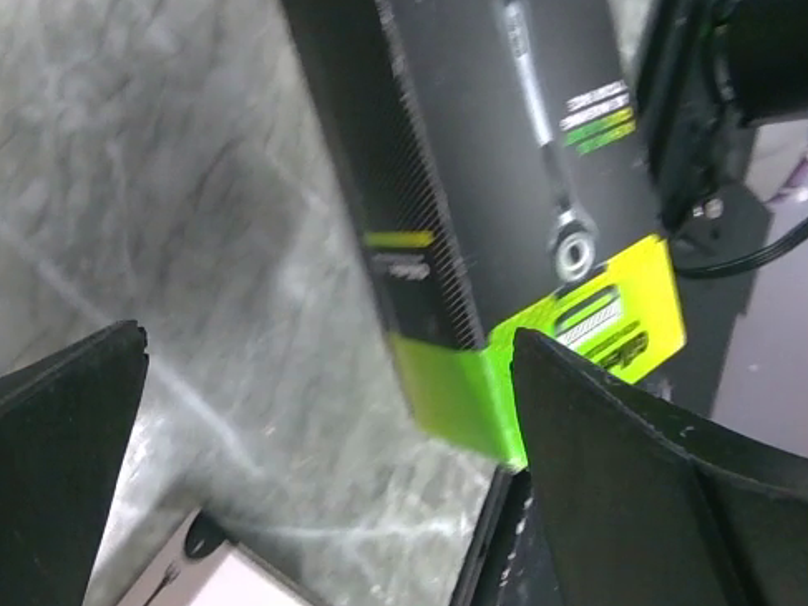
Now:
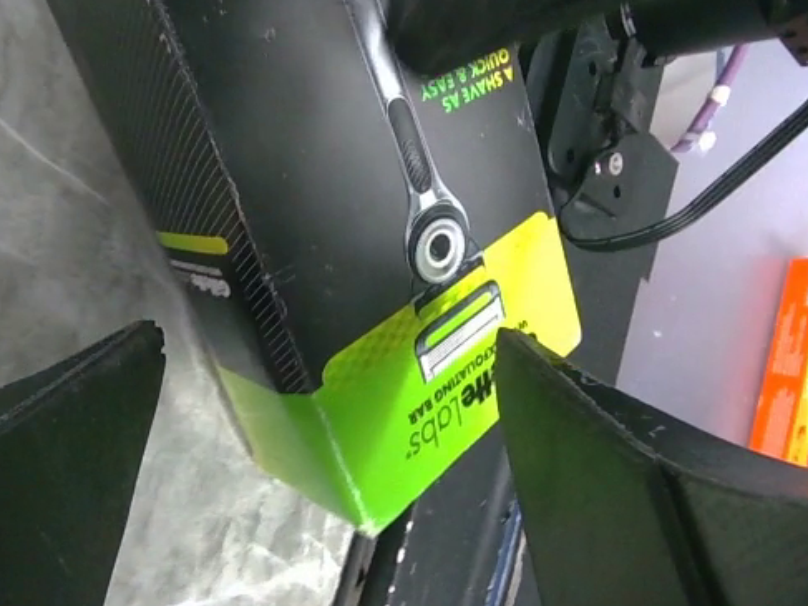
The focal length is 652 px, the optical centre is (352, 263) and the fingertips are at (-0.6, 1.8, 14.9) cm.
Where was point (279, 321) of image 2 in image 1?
[462, 296]
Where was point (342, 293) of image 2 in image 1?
[507, 279]
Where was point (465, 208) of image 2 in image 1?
[594, 226]
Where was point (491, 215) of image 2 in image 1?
[614, 233]
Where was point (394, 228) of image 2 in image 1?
[543, 236]
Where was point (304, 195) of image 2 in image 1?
[484, 205]
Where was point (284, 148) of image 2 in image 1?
[473, 171]
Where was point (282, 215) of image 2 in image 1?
[470, 218]
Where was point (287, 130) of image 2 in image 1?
[476, 158]
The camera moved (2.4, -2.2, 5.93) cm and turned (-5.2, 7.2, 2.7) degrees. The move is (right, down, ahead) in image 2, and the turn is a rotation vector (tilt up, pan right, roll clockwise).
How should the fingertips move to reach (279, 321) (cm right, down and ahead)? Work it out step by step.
Same point in image 1: (462, 296)
Lens distortion: small
With the camera's turn undone = (462, 296) rotated by (5.2, -7.2, -2.7) degrees = (379, 233)
Disparity in x = 379 − 279 = 100 px
Pixels from centre = 379 − 352 = 27 px
Depth = (focal length × move right − pixels from centre × move ahead) ÷ disparity = (652 × 2.4 − 27 × 5.93) ÷ 100 = (1564.8 − 160.11) ÷ 100 = 1404.69 ÷ 100 = 14.0 cm
Right of the camera = (x − centre x) × depth ÷ focal length = (279 − 352) × 14.0 ÷ 652 = -1.6 cm
Down from the camera = (y − centre y) × depth ÷ focal length = (321 − 263) × 14.0 ÷ 652 = 1.2 cm
From the fingertips = (right, down, depth) − fingertips = (-1.6, 1.2, 14.0) − (-0.6, 1.8, 14.9) = (-1.0, -0.6, -0.9) cm
Is that point where the fingertips would close? maybe
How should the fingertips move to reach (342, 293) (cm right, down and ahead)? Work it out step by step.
Same point in image 1: (507, 279)
Lens distortion: small
With the camera's turn undone = (507, 279) rotated by (5.2, -7.2, -2.7) degrees = (422, 215)
Disparity in x = 422 − 342 = 80 px
Pixels from centre = 422 − 352 = 70 px
Depth = (focal length × move right − pixels from centre × move ahead) ÷ disparity = (652 × 2.4 − 70 × 5.93) ÷ 80 = (1564.8 − 415.1) ÷ 80 = 1149.7 ÷ 80 = 14.4 cm
Right of the camera = (x − centre x) × depth ÷ focal length = (342 − 352) × 14.4 ÷ 652 = -0.2 cm
Down from the camera = (y − centre y) × depth ÷ focal length = (293 − 263) × 14.4 ÷ 652 = 0.7 cm
From the fingertips = (right, down, depth) − fingertips = (-0.2, 0.7, 14.4) − (-0.6, 1.8, 14.9) = (0.4, -1.1, -0.5) cm
Is that point where the fingertips would close? maybe
